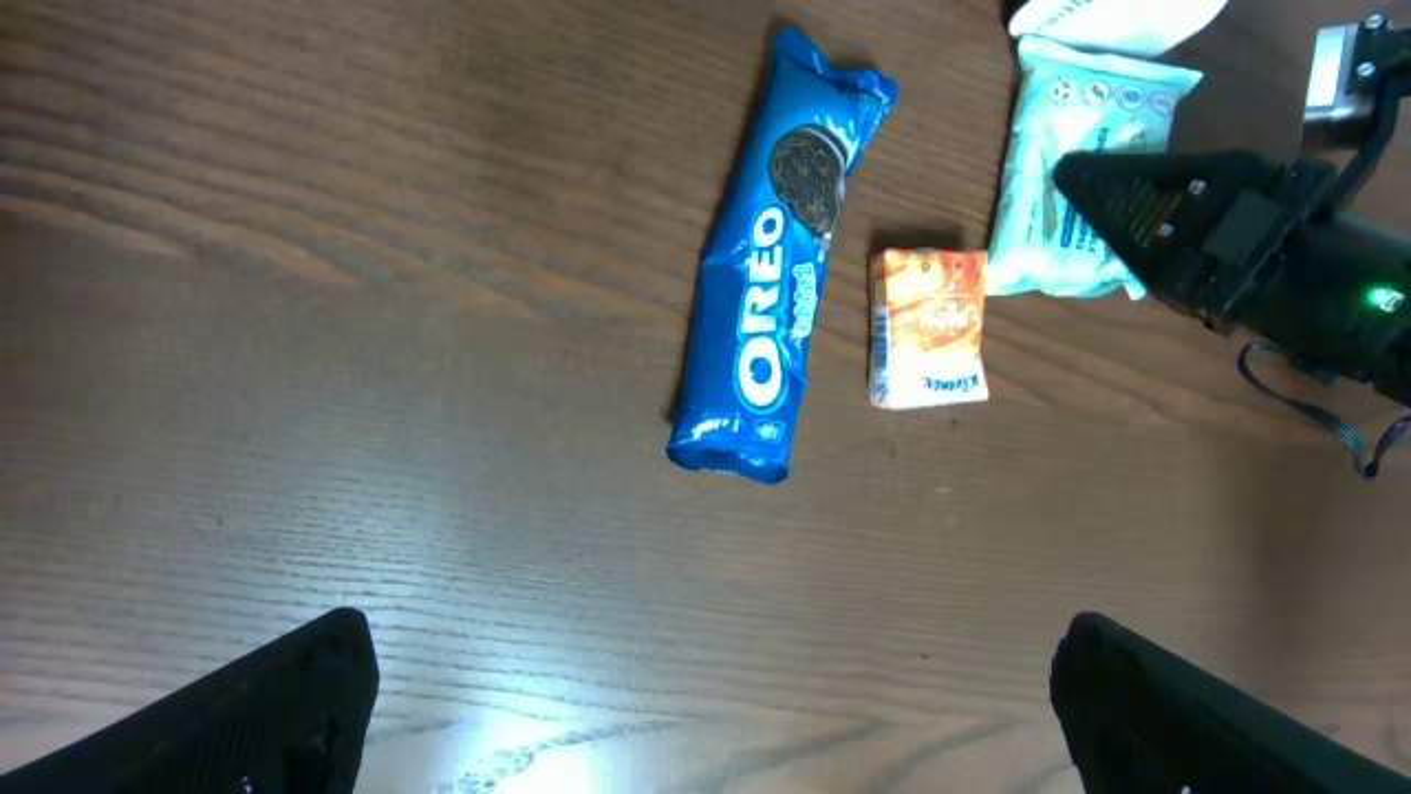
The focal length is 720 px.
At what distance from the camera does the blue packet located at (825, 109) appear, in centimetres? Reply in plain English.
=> From the viewpoint of this photo, the blue packet located at (825, 109) is 31.0 centimetres away.
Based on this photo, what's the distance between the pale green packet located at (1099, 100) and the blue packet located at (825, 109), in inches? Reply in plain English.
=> The distance of the pale green packet located at (1099, 100) from the blue packet located at (825, 109) is about 6.0 inches.
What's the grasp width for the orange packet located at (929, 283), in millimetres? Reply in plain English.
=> From the image, the width of the orange packet located at (929, 283) is estimated at 52 millimetres.
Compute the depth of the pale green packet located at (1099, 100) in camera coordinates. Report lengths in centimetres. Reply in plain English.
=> The camera is separated from the pale green packet located at (1099, 100) by 35.4 centimetres.
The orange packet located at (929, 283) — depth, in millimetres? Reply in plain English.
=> Looking through the camera, the orange packet located at (929, 283) is about 331 millimetres away.
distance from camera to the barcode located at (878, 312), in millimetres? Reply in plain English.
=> From the viewpoint of this photo, the barcode located at (878, 312) is 338 millimetres away.
